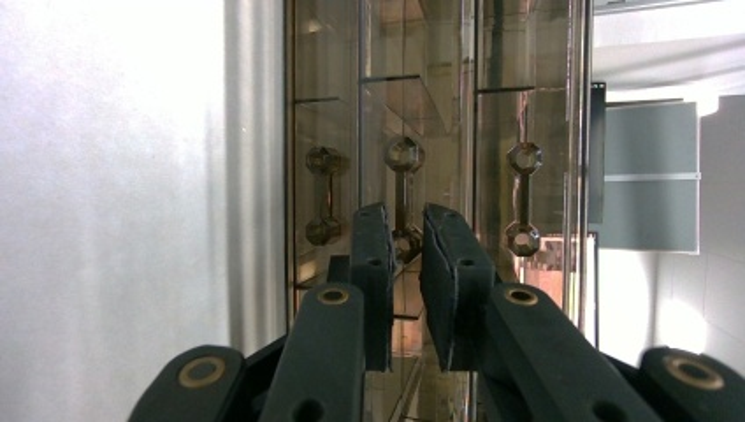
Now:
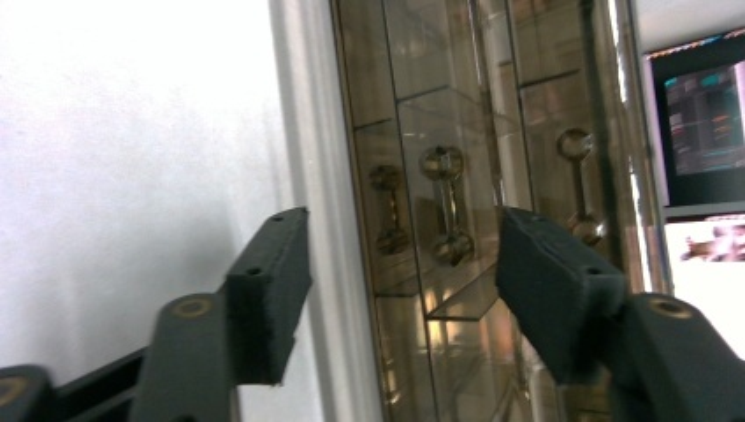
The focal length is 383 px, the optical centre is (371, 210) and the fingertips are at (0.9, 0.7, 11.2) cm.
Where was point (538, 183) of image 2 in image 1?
[487, 189]
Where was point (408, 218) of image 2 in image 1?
[347, 208]
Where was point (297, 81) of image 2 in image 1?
[240, 32]
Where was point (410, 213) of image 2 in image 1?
[354, 203]
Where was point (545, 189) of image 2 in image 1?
[495, 196]
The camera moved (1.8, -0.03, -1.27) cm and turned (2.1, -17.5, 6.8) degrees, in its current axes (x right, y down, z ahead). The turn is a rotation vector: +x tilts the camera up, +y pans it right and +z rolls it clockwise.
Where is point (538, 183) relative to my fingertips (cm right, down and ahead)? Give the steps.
Match in image 1: (487, 189)
Lens distortion: small
Corrected for the turn = (487, 189) rotated by (-2.1, 17.5, -6.8) degrees = (629, 178)
Parallax in x = 629 - 538 = 91 px
Pixels from centre = 629 - 371 = 258 px
Depth = (focal length * move right - pixels from centre * move ahead) / parallax = (383 * 1.8 - 258 * (-1.27)) / 91 = (689.4 - (-327.66)) / 91 = 1017.06 / 91 = 11.2 cm
Right of the camera = (x - centre x) * depth / focal length = (538 - 371) * 11.2 / 383 = 4.9 cm
Down from the camera = (y - centre y) * depth / focal length = (183 - 210) * 11.2 / 383 = -0.8 cm
From the fingertips = (right, down, depth) - fingertips = (4.9, -0.8, 11.2) - (0.9, 0.7, 11.2) = (4.0, -1.5, 0.0) cm
Between the fingers? maybe
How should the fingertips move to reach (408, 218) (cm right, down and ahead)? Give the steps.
Match in image 1: (347, 208)
Lens distortion: small
Corrected for the turn = (347, 208) rotated by (-2.1, 17.5, -6.8) degrees = (466, 218)
Parallax in x = 466 - 408 = 58 px
Pixels from centre = 466 - 371 = 95 px
Depth = (focal length * move right - pixels from centre * move ahead) / parallax = (383 * 1.8 - 95 * (-1.27)) / 58 = (689.4 - (-120.65)) / 58 = 810.05 / 58 = 14.0 cm
Right of the camera = (x - centre x) * depth / focal length = (408 - 371) * 14.0 / 383 = 1.4 cm
Down from the camera = (y - centre y) * depth / focal length = (218 - 210) * 14.0 / 383 = 0.3 cm
From the fingertips = (right, down, depth) - fingertips = (1.4, 0.3, 14.0) - (0.9, 0.7, 11.2) = (0.5, -0.4, 2.8) cm
Between the fingers? no
